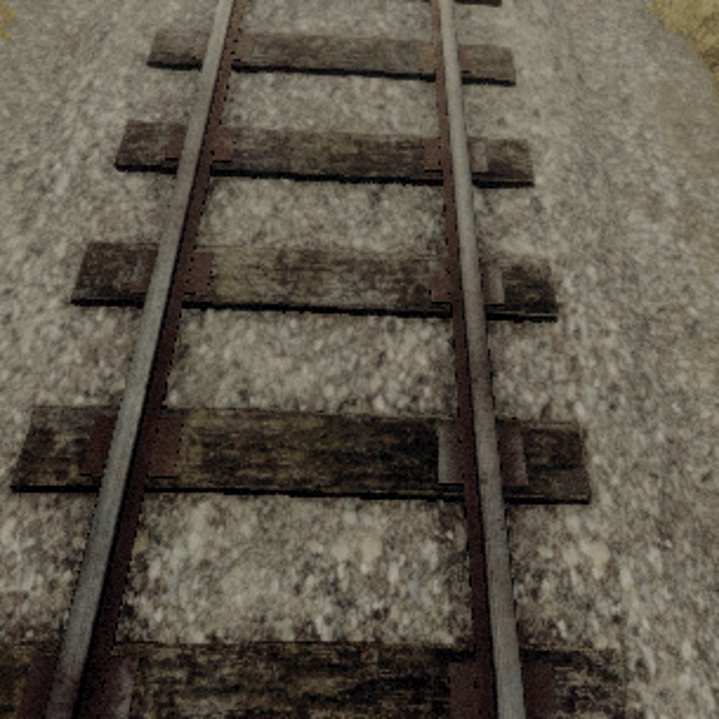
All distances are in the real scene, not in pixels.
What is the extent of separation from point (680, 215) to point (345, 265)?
2.20 meters

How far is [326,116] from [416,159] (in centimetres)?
71

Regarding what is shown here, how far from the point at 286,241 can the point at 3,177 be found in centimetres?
185

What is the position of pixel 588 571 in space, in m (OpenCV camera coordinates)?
(0.96, 0.87, 3.24)

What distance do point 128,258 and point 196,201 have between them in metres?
0.51

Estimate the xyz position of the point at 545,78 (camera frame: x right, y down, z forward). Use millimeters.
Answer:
(1314, -1985, 5086)

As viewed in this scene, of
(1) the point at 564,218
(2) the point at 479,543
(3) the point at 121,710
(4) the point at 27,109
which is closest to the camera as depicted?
(3) the point at 121,710

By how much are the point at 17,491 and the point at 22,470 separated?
0.30 feet

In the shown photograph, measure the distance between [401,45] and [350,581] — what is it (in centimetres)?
366

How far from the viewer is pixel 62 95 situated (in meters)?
4.99

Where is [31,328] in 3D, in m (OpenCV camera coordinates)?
(-1.62, -0.17, 3.81)

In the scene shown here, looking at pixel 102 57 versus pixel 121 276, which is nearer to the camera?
pixel 121 276

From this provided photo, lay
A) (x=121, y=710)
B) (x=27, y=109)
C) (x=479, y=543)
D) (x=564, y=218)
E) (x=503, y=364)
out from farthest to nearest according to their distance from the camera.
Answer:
1. (x=27, y=109)
2. (x=564, y=218)
3. (x=503, y=364)
4. (x=479, y=543)
5. (x=121, y=710)

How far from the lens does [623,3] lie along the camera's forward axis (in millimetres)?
5889

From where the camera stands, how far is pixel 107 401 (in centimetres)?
360

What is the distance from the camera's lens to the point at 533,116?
483cm

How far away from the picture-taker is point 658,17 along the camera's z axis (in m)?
5.85

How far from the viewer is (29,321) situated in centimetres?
384

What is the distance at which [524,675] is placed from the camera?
9.73 feet

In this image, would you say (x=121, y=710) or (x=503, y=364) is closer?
(x=121, y=710)

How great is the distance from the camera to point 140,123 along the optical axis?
15.0 ft

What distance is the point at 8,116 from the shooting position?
15.9ft

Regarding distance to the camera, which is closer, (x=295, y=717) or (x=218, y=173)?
(x=295, y=717)
